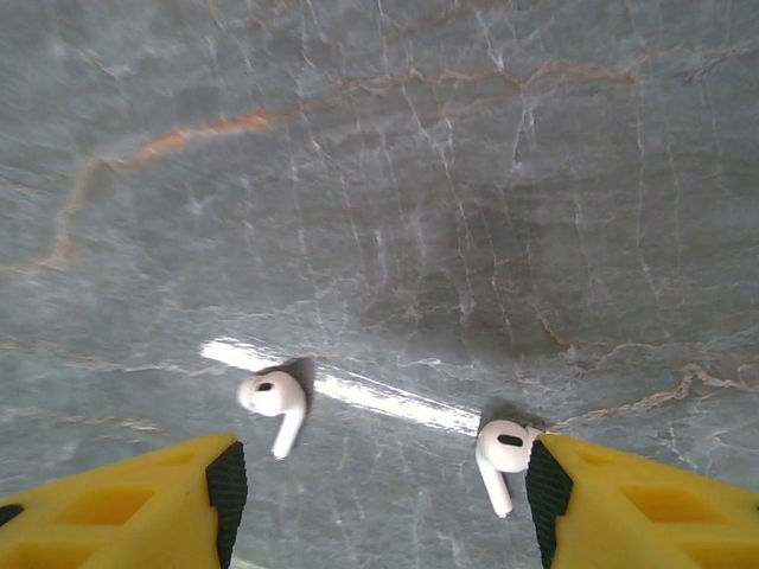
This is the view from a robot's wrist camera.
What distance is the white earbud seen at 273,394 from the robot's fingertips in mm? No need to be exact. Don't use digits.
seventy millimetres
